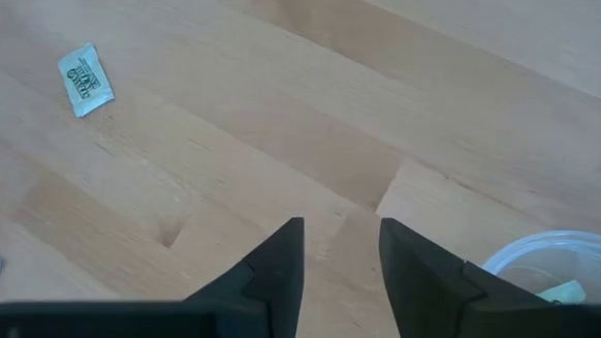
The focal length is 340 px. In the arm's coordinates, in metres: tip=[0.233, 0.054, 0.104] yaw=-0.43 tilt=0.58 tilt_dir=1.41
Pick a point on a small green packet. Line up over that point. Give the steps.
Small green packet: at (85, 80)
Where the gripper would land: (360, 245)
Error right in the picture ~ -0.224 m
Error up in the picture ~ 0.136 m
Picture right, in the arm's axes = (cos(yaw), sin(yaw)) = (cos(-0.43), sin(-0.43)) = (0.909, -0.417)
Picture up, in the arm's axes = (-sin(yaw), cos(yaw)) = (0.417, 0.909)
Move = error right * picture right + error up * picture up = -0.224 * (0.909, -0.417) + 0.136 * (0.417, 0.909) = (-0.147, 0.217) m
New position = tip + move = (0.233, 0.054) + (-0.147, 0.217) = (0.086, 0.271) m
Length of the move = sqrt((-0.147)**2 + 0.217**2) = 0.262 m
Lined up before the move (within 0.02 m)? 0.262 >= 0.02, so no
